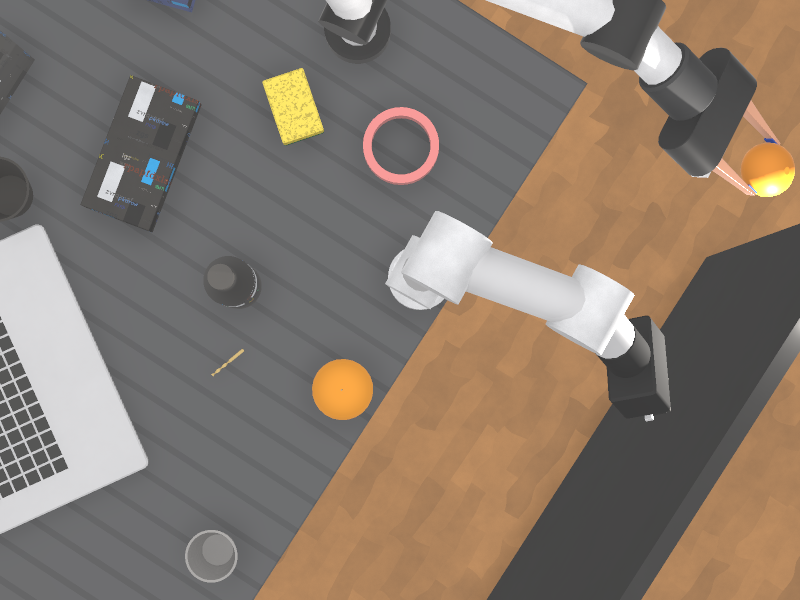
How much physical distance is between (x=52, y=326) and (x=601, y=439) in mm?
1033

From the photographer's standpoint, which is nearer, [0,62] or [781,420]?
[0,62]

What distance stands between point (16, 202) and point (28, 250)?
2.58 inches

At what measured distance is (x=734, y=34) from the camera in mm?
3082

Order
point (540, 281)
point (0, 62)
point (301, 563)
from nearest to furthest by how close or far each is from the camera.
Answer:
1. point (540, 281)
2. point (0, 62)
3. point (301, 563)

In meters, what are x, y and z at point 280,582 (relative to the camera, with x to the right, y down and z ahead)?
(-0.207, 0.489, 3.045)

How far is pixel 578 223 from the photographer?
3.069m

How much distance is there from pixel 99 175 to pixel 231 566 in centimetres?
52.2

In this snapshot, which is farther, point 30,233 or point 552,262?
point 552,262

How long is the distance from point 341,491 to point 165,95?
102.2cm

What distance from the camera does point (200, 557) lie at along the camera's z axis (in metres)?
2.237

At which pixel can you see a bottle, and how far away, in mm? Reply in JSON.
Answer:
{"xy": [232, 282], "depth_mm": 2047}

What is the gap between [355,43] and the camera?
7.324 ft

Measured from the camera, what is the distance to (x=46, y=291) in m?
2.258

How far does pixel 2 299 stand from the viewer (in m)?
2.257

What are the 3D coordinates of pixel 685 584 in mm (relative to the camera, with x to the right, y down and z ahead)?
(495, 493, 3045)

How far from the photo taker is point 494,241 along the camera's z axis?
3.068 m

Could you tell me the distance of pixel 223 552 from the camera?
2.253 metres
